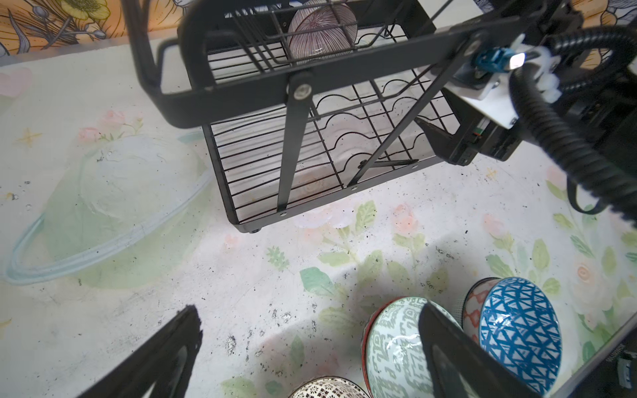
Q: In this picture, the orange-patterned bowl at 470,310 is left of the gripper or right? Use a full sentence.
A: In this image, the orange-patterned bowl at 470,310 sits on the gripper's right.
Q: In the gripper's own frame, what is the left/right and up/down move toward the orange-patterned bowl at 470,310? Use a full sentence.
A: The alignment correction needed for the orange-patterned bowl at 470,310 in the tool frame is 18.6cm to the right and 14.1cm down.
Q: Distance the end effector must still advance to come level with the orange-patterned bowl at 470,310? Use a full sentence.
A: The axial distance from the jaws to the orange-patterned bowl at 470,310 is 10.8cm.
